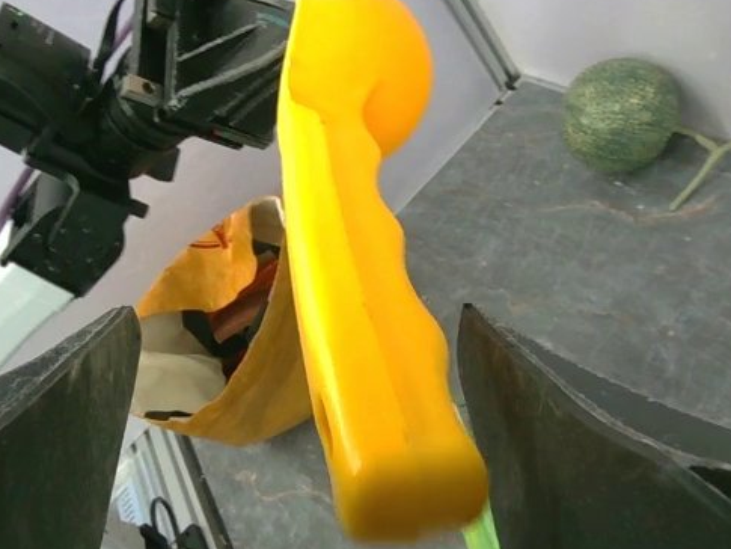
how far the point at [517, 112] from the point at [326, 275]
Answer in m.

Best guess: 0.848 m.

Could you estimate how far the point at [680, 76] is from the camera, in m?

Around 0.691 m.

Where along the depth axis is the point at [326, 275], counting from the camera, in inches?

Depth: 4.7 in.

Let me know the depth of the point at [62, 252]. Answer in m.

About 0.384 m.

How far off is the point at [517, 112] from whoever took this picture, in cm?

About 91.0 cm from the camera.

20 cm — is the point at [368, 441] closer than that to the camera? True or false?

true

